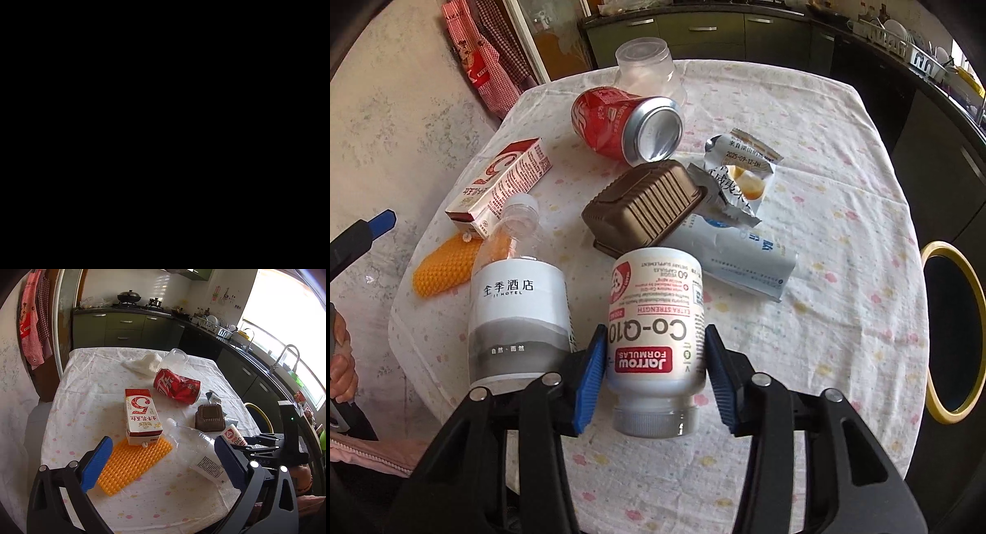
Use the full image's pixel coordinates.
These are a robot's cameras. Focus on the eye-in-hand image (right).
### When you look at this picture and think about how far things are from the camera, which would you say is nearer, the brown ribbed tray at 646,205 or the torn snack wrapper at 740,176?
the brown ribbed tray

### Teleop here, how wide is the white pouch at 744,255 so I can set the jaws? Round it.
roughly 3 centimeters

